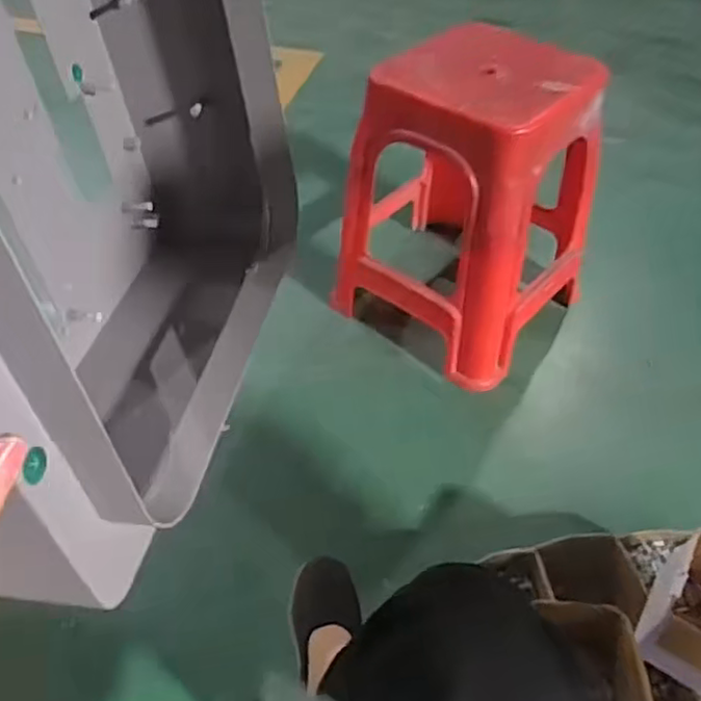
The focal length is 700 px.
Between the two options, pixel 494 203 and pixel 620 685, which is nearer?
pixel 620 685

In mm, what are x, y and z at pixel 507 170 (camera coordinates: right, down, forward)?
(233, -269, 1043)

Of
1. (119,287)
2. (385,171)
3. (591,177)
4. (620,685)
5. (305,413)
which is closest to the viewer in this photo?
(119,287)

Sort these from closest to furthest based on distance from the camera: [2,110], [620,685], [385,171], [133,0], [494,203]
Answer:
[2,110] → [133,0] → [620,685] → [494,203] → [385,171]

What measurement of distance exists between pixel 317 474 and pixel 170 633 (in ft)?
1.113

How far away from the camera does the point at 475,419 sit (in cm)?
131.7

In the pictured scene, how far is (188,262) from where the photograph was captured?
0.615 meters

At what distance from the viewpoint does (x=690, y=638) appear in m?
0.763

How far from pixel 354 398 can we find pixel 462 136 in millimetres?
578

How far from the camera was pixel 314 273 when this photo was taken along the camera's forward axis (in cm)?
164.7

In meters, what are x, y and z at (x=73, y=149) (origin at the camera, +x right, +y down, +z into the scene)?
(-0.189, -0.137, 0.476)

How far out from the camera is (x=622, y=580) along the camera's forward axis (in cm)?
92.7

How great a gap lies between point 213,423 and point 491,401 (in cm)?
97.0

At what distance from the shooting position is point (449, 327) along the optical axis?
1.235 meters

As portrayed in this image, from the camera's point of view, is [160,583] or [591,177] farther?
[591,177]

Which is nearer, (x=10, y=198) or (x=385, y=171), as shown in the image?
(x=10, y=198)

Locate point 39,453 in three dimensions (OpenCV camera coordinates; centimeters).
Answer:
(-12.3, 4.1, 27.7)

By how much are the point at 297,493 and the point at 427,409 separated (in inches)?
13.70

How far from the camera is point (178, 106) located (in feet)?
1.746

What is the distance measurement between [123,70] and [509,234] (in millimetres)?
720

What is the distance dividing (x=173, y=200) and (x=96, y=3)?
6.22 inches

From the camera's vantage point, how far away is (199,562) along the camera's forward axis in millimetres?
937

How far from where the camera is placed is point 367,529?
3.678 feet
